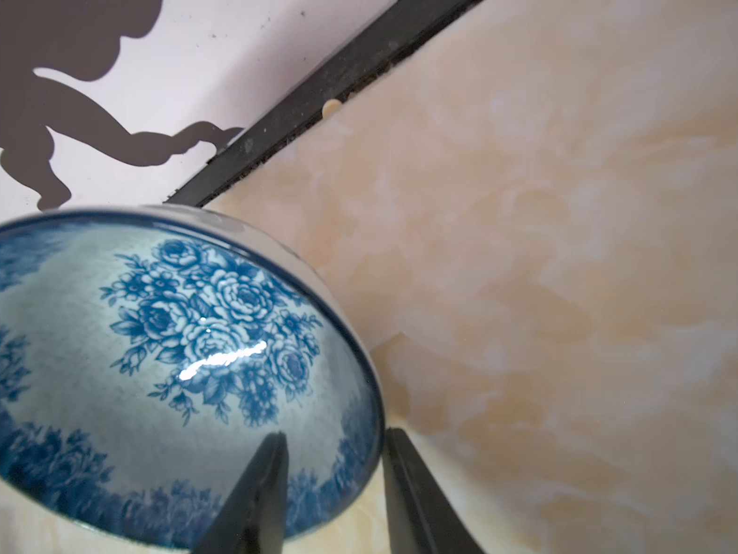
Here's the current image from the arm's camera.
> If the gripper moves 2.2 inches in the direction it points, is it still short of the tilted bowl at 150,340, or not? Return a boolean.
False
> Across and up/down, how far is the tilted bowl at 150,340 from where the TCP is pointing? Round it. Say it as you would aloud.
Three inches left, one inch up
